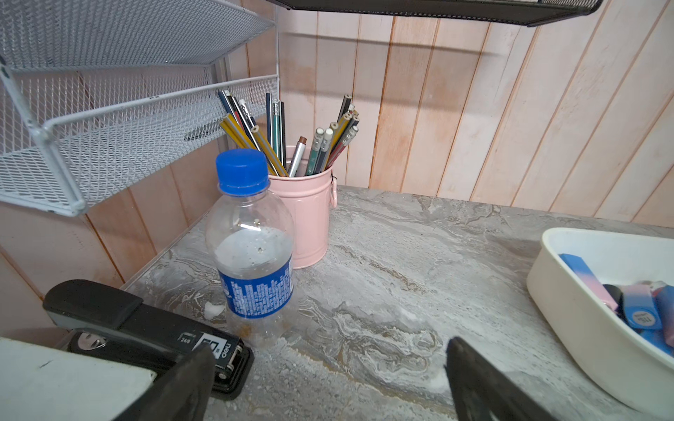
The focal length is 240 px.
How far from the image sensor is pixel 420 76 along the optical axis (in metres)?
0.390

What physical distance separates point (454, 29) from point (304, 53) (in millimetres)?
237

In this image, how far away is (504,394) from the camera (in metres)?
0.065

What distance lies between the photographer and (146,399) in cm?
6.5

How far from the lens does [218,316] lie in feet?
0.761

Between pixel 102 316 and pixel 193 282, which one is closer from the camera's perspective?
pixel 102 316

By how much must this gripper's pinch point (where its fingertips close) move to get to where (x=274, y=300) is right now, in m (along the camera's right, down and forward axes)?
(-0.042, 0.010, 0.081)

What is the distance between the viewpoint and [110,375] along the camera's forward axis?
170 mm

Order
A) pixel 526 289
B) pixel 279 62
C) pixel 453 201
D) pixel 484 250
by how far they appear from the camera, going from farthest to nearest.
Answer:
pixel 453 201, pixel 279 62, pixel 484 250, pixel 526 289

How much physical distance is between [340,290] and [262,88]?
0.276 meters

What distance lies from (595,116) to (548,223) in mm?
169

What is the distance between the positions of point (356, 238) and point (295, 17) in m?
0.350

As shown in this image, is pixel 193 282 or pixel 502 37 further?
pixel 502 37

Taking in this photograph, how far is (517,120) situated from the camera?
1.290 ft

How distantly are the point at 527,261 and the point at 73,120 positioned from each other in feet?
1.510

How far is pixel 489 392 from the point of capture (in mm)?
69

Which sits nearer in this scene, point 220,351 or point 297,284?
point 220,351

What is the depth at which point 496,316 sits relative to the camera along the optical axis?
249 millimetres

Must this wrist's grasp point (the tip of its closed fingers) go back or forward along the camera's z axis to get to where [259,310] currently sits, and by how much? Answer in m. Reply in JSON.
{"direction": "forward", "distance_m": 0.080}

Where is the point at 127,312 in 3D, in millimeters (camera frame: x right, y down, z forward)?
(-151, 68, 175)

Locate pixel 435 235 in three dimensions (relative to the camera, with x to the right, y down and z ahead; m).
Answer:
(0.159, 0.029, 0.358)

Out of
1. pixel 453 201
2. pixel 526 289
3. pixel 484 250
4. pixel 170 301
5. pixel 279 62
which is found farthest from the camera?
pixel 453 201

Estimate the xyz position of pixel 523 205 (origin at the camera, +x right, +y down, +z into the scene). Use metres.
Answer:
(0.371, -0.017, 0.452)

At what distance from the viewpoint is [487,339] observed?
22.7 cm

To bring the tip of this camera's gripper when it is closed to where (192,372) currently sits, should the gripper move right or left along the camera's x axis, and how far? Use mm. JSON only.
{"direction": "left", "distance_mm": 46}

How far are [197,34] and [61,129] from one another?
0.692 ft

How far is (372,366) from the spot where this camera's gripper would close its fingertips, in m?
0.133
